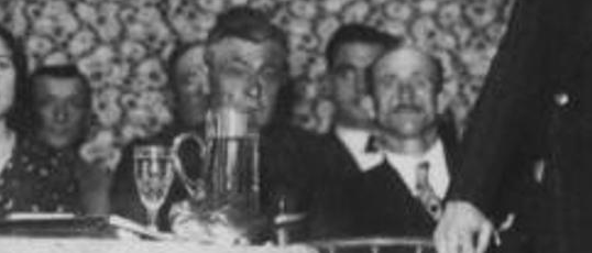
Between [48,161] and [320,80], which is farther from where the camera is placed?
[320,80]

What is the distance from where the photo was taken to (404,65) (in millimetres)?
5821

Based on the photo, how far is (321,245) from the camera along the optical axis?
4.11m

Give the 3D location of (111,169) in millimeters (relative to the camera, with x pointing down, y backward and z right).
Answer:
(139, -6708, -585)

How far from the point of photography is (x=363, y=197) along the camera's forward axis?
5.57m

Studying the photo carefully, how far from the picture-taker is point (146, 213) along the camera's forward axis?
414 cm

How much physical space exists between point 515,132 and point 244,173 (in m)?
0.47

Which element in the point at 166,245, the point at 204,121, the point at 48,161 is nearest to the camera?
the point at 166,245

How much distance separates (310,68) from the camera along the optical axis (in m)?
6.94

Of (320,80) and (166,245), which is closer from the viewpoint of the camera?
(166,245)

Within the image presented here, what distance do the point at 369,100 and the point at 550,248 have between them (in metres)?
2.81

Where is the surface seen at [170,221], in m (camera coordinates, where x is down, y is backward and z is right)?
(0.18, -4.06, -0.24)

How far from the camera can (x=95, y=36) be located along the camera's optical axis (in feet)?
22.6

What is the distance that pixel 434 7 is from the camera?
700cm

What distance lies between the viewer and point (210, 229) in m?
3.59

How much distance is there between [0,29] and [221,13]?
5.87 feet

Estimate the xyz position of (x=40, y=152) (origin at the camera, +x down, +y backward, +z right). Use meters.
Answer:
(0.06, -5.03, -0.61)

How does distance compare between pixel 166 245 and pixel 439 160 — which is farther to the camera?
pixel 439 160

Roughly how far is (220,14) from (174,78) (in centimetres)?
43

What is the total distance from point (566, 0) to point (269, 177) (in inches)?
80.3

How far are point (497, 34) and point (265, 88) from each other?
4.83 ft

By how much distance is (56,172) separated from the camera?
16.4ft

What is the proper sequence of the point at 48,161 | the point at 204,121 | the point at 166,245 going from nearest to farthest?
the point at 166,245 < the point at 48,161 < the point at 204,121
